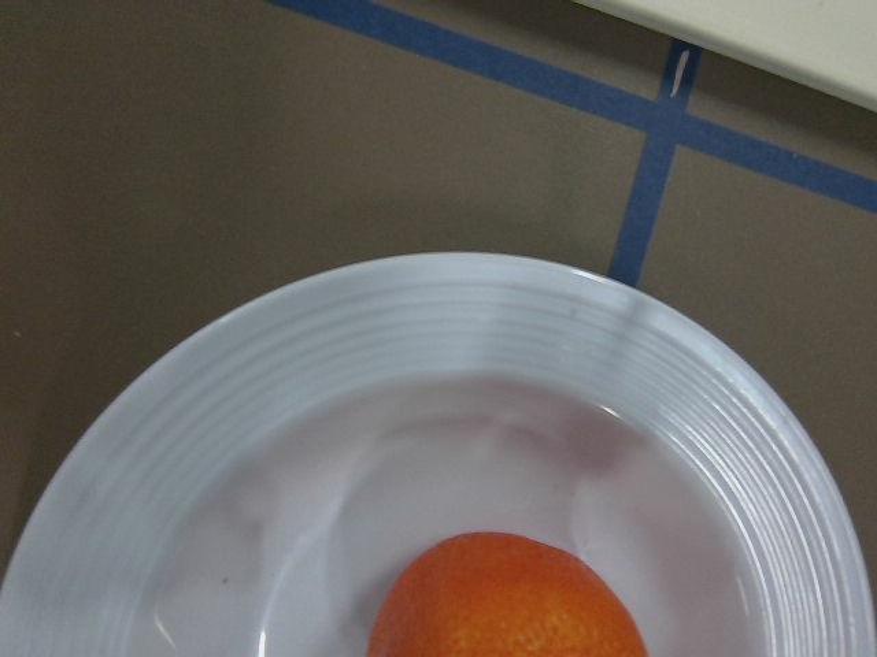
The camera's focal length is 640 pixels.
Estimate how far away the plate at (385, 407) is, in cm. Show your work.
Real span ~ 18.1 cm
Opposite edges: (71, 455), (817, 455)
Span in the image = 817 - 71 = 746 px
Distance from the camera = focal length * real span / span in the image = 640 * 18.1 / 746 = 15.5 cm
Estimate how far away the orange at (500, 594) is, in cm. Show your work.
Real span ~ 5.6 cm
Opposite edges: (388, 594), (614, 594)
Span in the image = 614 - 388 = 226 px
Distance from the camera = focal length * real span / span in the image = 640 * 5.6 / 226 = 15.9 cm
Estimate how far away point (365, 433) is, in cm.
16.6
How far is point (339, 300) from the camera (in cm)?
14.9
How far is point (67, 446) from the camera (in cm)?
17.4
